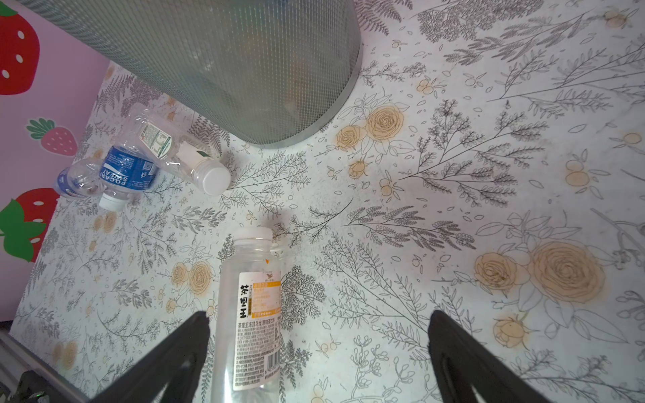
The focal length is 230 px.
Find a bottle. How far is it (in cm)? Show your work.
Pixel: (247, 361)
Edge pixels: (217, 314), (281, 316)
Span in pixels = sqrt((281 - 217)^2 + (316 - 314)^2) = 64 px
Real span: about 5.5 cm
Depth = focal length * real span / span in pixels = 230 * 5.5 / 64 = 19.8 cm
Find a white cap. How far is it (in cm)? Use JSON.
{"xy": [111, 203], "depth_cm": 35.4}
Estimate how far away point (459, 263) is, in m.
0.19
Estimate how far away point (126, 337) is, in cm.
32.2
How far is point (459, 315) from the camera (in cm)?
17.8
